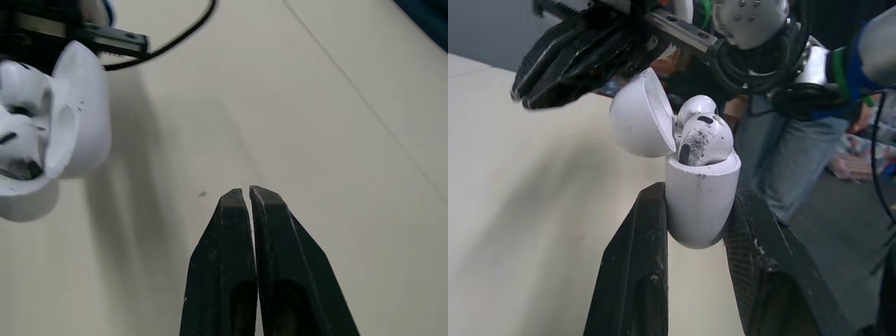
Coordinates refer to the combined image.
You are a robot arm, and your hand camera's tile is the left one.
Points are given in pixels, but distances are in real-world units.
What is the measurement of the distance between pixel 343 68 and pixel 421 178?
0.168 meters

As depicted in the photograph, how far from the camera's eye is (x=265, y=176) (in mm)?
248

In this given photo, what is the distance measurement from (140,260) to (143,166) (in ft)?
0.255

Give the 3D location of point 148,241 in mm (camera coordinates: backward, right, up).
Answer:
(-199, -56, -53)

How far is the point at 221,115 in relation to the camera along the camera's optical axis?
0.910 feet

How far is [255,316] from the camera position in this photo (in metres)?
0.065

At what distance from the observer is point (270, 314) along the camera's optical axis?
0.064 metres

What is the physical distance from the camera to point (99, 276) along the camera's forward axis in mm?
181

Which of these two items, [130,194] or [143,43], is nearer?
[143,43]

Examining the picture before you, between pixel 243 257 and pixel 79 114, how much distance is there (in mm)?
61

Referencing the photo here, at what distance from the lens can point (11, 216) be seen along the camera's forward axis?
81 mm

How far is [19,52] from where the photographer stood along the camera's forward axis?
4.80 inches

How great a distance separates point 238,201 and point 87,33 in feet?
0.376

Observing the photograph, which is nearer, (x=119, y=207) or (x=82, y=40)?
(x=82, y=40)

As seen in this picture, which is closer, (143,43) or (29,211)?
(29,211)

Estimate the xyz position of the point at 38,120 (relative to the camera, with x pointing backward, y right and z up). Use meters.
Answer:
(-0.085, -0.059, 0.016)

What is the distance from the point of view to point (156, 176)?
22.8 centimetres

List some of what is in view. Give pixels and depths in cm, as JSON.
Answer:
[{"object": "open case", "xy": [51, 134], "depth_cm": 8.2}]
